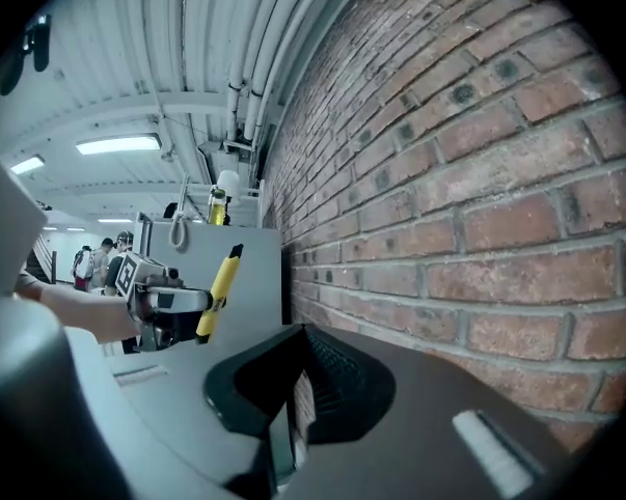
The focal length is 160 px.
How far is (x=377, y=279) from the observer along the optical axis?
27.5 cm

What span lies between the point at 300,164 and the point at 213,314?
66.0cm

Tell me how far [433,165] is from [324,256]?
33.6 centimetres

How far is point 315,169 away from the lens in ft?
1.675

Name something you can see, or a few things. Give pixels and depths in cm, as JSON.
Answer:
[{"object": "knife", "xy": [220, 281], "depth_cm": 18.8}]

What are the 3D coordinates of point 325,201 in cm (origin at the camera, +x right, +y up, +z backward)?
(3.7, 14.2, -44.9)

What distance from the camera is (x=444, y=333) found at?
6.22 inches

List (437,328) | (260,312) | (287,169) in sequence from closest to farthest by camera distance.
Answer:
(437,328), (260,312), (287,169)

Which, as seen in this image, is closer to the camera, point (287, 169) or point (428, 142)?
point (428, 142)

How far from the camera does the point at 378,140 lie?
0.261 m

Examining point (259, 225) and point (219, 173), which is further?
point (219, 173)

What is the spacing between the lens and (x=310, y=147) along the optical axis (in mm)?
547

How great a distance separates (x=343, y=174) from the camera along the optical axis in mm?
369

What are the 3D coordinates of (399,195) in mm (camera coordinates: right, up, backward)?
(142, 89, -233)

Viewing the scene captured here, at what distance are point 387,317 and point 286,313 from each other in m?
0.631

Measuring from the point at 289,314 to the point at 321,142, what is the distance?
741 mm

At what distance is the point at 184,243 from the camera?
440 millimetres

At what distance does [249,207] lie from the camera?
1.278 meters
